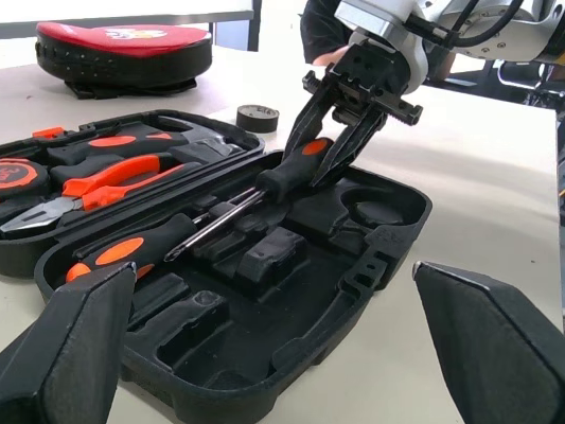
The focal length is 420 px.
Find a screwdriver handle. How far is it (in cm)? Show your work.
Position in the image: (144, 248)
Edge pixels: (124, 238), (141, 276)
Size in pixels = √((141 - 124)² + (276 - 238)²) = 42 px
Physical size ≈ 2.3 cm
Distance = focal length · physical size / size in pixels = 420 · 2.3 / 42 = 23.0 cm
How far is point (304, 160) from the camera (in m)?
0.294
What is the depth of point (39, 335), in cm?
6.6
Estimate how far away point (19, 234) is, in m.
0.225
